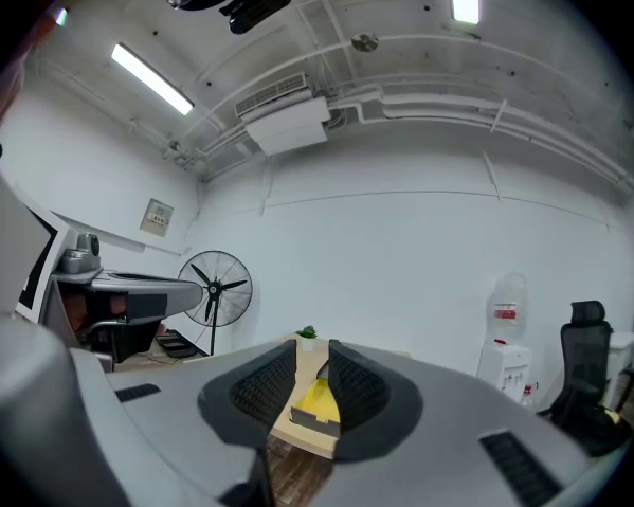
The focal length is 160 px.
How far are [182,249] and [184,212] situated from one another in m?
0.648

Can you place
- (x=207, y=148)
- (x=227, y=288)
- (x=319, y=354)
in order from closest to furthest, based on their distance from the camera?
(x=319, y=354), (x=227, y=288), (x=207, y=148)

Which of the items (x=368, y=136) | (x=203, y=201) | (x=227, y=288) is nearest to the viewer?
(x=227, y=288)

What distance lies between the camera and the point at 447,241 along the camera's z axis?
1084 millimetres

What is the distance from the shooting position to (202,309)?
1284mm

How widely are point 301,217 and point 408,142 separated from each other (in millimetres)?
1468

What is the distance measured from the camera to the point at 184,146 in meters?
1.781

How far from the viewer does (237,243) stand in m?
1.862

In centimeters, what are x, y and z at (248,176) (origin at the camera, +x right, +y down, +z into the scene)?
(-103.4, -117.8, 219.5)

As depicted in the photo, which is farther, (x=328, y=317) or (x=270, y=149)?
(x=270, y=149)

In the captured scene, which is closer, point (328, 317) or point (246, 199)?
point (328, 317)

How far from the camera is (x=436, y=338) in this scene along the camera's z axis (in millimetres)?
927

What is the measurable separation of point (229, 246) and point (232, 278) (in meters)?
0.649

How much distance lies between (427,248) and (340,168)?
46.86 inches

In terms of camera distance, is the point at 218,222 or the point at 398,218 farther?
the point at 218,222

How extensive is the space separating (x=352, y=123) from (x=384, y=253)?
5.339 ft

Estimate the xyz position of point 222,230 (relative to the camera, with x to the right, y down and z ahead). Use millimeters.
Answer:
(-1322, -338, 2054)

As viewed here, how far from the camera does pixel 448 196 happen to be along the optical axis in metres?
1.163

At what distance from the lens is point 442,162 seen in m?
1.253

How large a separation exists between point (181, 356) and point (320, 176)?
2.777m

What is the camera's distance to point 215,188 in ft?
8.151

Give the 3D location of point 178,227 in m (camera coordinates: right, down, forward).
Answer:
(-2.338, -0.474, 2.194)

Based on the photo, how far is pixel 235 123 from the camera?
1696 mm
